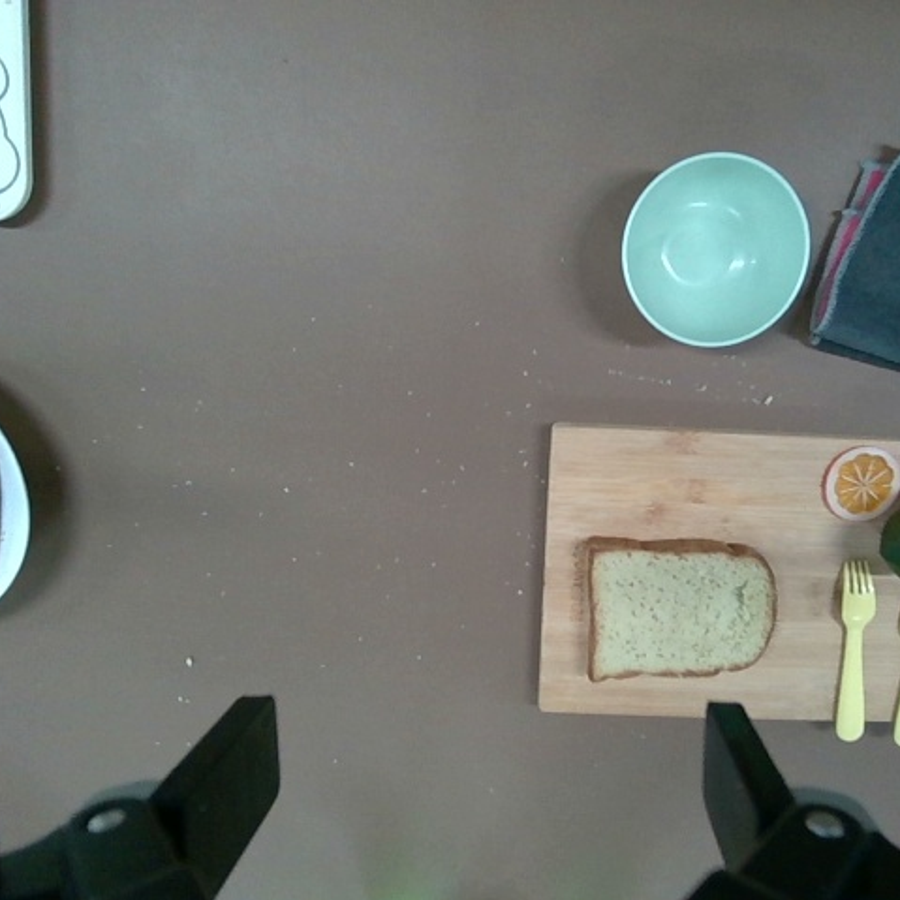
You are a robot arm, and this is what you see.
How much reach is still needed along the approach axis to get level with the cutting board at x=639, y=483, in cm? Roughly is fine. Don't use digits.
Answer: thirty-eight centimetres
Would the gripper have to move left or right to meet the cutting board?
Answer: right
